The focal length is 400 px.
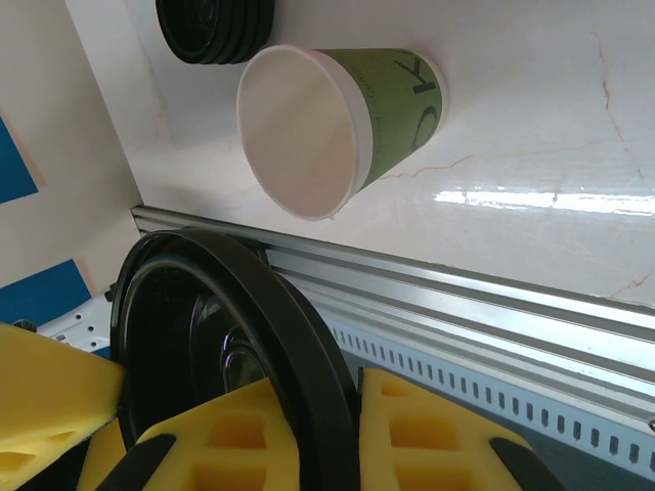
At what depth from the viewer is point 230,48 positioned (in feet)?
0.99

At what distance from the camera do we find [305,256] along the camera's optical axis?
43.3 centimetres

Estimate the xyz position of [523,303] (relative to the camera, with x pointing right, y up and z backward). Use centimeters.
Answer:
(13.6, -4.0, -27.6)

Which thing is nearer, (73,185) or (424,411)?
(424,411)

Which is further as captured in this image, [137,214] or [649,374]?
[137,214]

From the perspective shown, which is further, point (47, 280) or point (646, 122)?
point (47, 280)

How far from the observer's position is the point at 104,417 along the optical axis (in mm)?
111

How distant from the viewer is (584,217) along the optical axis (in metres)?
0.23

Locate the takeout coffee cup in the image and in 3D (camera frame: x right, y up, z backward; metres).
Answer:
(328,123), at (0.002, 0.081, -0.266)

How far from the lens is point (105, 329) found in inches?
17.06

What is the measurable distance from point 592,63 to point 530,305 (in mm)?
152

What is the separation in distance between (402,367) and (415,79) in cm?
28.0

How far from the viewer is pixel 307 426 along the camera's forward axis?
0.06 metres

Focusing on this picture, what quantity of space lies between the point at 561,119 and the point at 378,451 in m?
0.22

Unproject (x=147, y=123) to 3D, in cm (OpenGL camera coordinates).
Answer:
(-24.9, 17.1, -55.9)

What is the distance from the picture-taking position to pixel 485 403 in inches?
13.48

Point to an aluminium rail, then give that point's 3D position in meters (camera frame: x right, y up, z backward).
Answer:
[461, 307], at (0.106, -0.049, -0.315)

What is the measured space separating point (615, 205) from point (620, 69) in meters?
0.07

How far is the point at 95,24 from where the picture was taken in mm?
540
